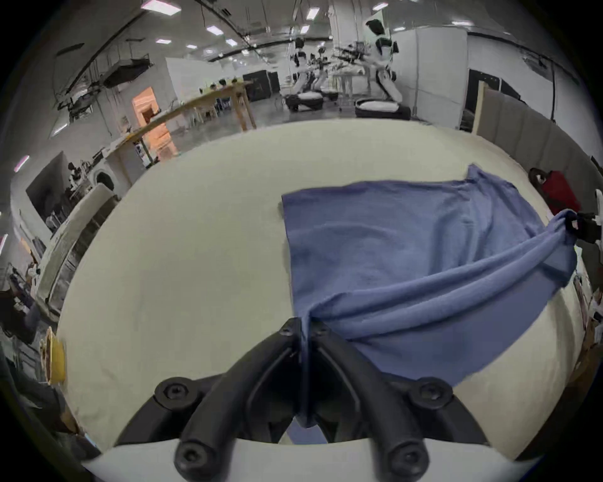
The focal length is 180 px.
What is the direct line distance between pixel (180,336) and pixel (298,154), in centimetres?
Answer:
Straight line: 46.8 cm.
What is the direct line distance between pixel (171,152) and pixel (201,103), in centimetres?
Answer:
Straight line: 312.0 cm.
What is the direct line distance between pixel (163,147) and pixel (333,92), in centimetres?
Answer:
Straight line: 511.9 cm.
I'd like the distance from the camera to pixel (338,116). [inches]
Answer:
Roughly 95.1 in.
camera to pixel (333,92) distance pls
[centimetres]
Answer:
About 325.0 cm from the camera.
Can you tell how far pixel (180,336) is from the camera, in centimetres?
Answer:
Roughly 16.9 cm from the viewpoint.
